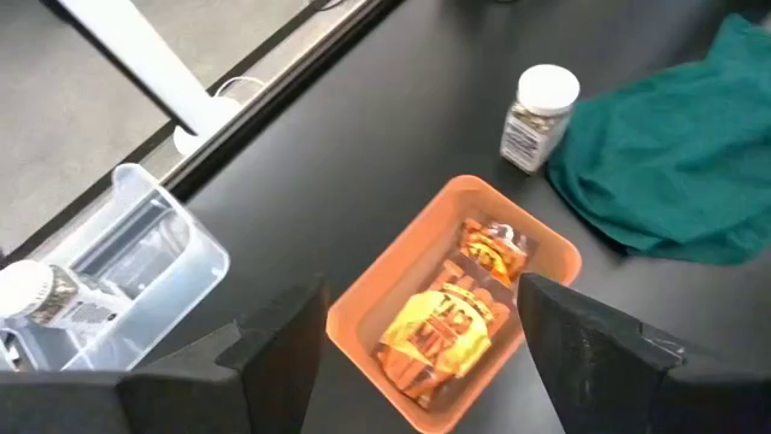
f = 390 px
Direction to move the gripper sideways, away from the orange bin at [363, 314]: right.
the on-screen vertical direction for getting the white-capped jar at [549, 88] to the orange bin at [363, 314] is down
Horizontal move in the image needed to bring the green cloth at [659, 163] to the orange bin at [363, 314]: left.
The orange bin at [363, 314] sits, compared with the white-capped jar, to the left in the photo.
